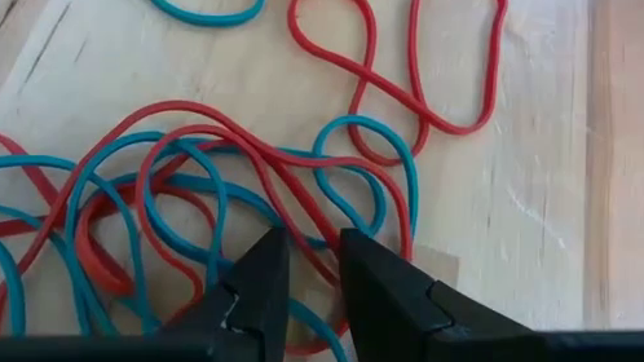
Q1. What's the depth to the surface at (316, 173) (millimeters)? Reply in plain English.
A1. That's 118 mm.

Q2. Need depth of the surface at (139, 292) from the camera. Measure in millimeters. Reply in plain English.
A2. Around 94 mm.

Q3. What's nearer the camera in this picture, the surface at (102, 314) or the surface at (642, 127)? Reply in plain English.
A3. the surface at (102, 314)

